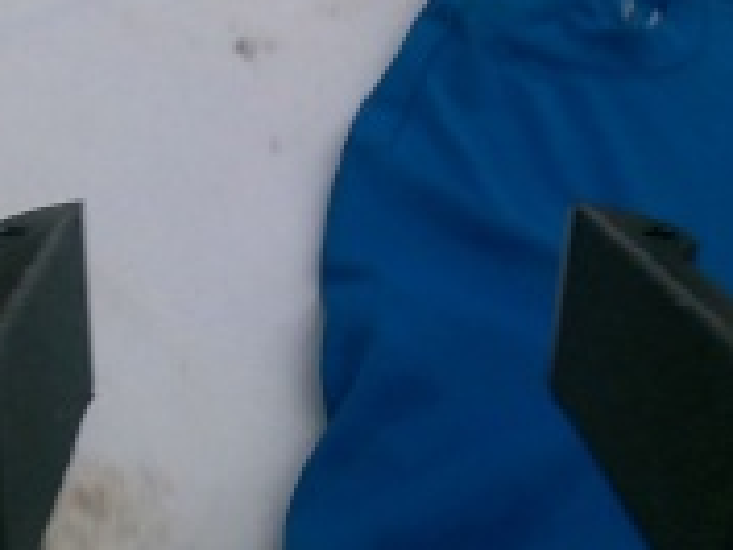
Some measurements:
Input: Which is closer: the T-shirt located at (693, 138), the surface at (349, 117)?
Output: The surface at (349, 117)
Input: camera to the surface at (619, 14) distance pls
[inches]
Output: 12.9 inches
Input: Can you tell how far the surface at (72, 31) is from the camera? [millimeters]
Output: 238 millimeters
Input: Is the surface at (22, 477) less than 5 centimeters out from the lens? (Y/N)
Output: N
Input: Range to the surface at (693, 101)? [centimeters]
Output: 30.1 centimeters
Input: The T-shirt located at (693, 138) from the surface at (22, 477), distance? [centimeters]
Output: 25.0 centimeters
